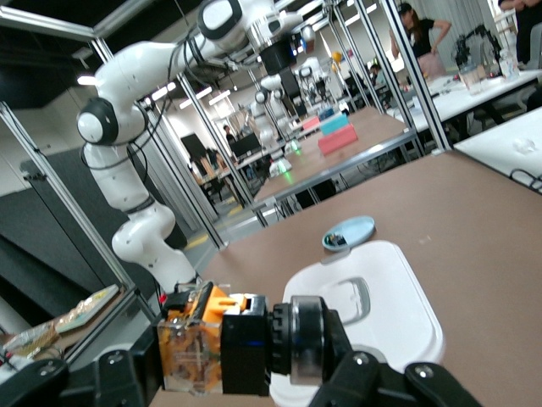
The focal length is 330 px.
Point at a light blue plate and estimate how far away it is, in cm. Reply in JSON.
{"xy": [356, 229], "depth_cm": 108.8}
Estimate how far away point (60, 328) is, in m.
1.680
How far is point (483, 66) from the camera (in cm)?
217.8
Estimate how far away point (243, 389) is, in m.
0.128
